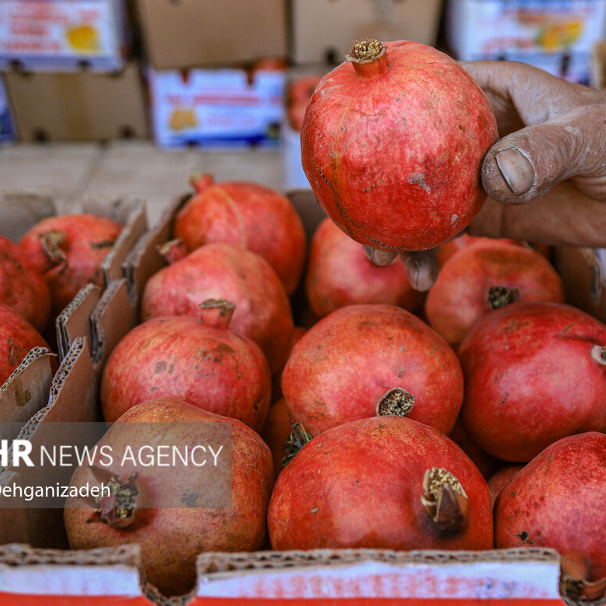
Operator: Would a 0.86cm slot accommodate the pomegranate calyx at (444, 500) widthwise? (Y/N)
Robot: N
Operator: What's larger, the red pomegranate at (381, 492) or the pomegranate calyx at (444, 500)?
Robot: the red pomegranate
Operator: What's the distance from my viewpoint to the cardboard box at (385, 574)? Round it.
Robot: approx. 39cm
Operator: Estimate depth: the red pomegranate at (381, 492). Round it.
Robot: approx. 42cm
